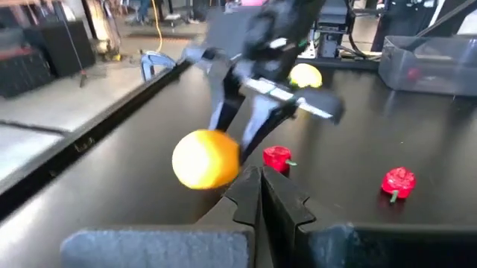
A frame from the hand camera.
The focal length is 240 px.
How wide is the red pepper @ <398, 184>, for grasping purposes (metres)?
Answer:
0.035
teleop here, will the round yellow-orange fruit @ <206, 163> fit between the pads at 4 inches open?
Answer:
Yes
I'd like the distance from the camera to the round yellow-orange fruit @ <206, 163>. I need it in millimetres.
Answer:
218
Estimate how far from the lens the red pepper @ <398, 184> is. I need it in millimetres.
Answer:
254
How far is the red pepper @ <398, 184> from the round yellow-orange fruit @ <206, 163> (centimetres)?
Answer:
20.3
